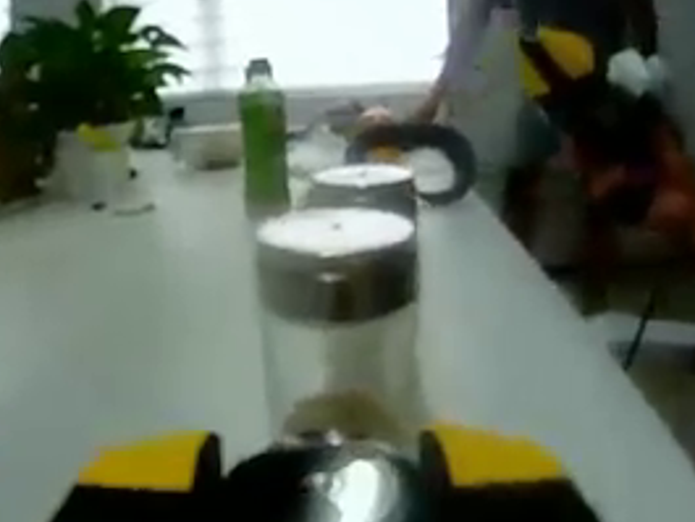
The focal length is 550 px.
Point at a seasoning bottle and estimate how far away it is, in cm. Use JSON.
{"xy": [337, 266], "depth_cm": 16.2}
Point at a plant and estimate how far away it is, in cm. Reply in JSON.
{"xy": [90, 69], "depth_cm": 88.9}
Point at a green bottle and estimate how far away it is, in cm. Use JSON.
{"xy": [260, 100], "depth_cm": 71.7}
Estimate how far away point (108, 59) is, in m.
0.897
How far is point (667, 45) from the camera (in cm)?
217.1
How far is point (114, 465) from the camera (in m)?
0.095
